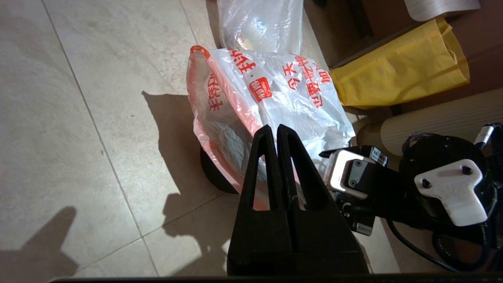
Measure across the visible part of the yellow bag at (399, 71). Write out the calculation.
Actual span ≈ 21.0 cm
Edges: (388, 42), (410, 100)
Apparent span = √((410 - 388)² + (100 - 42)²) = 62 px
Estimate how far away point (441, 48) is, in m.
0.703
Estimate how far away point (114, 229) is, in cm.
50.8
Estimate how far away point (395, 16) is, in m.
0.886
